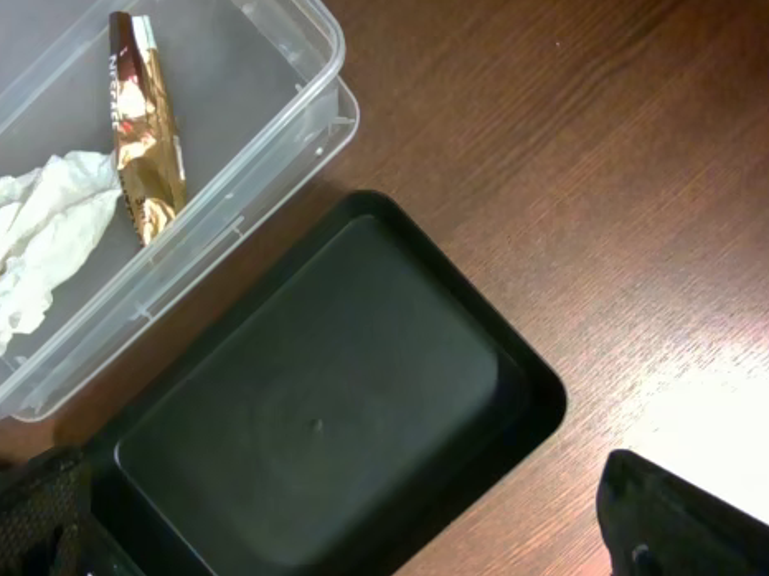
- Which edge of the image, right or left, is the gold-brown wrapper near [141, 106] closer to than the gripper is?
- left
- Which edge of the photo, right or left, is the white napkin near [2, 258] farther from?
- right
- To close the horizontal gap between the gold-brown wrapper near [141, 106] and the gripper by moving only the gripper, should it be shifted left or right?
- left
